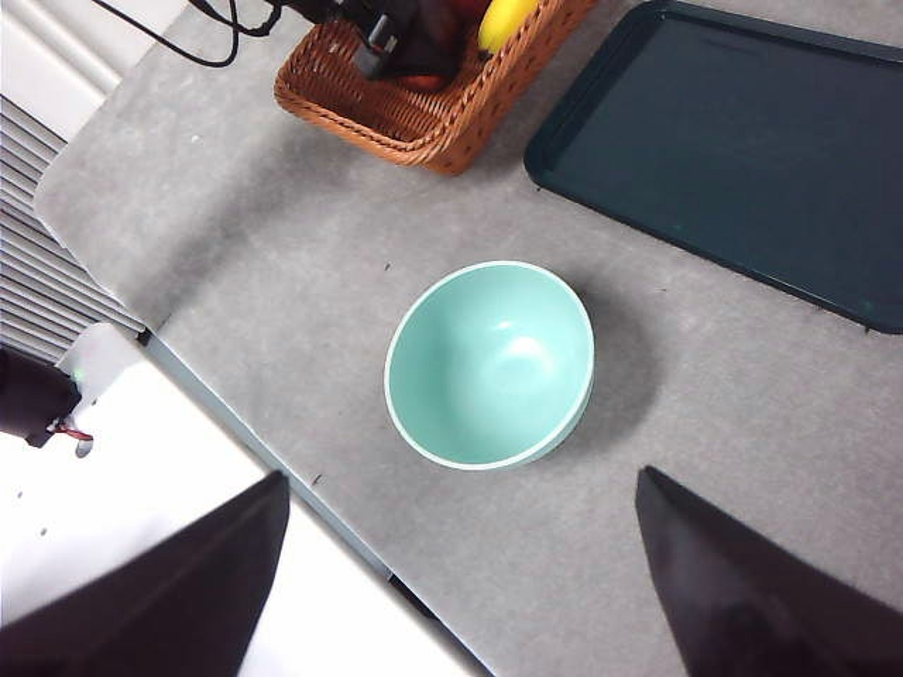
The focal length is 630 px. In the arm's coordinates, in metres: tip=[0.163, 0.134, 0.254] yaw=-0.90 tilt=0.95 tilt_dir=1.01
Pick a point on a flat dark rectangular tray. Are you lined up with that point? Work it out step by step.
Flat dark rectangular tray: pixel (734, 141)
Spot straight below the gripper: (660, 611)
Gap right in the image ≈ 0.082 m
Gap up in the image ≈ 0.262 m
Image right, in the arm's axes = (cos(yaw), sin(yaw)) = (cos(-0.90), sin(-0.90)) = (0.622, -0.783)
Image up, in the arm's axes = (-sin(yaw), cos(yaw)) = (0.783, 0.622)
Move = gap right · image right + gap up · image up = 0.082 · (0.622, -0.783) + 0.262 · (0.783, 0.622) = (0.256, 0.099) m
New position = tip + move = (0.163, 0.134) + (0.256, 0.099) = (0.419, 0.233) m
Distance to move = √(0.256² + 0.099²) = 0.274 m
Lined up (within 0.02 m)? 0.274 ≥ 0.02, so no
